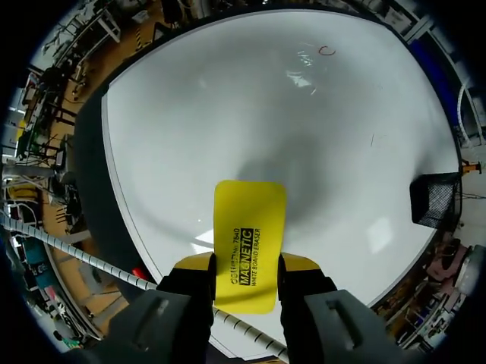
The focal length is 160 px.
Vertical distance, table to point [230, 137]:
0 millimeters
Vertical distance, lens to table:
165 millimeters
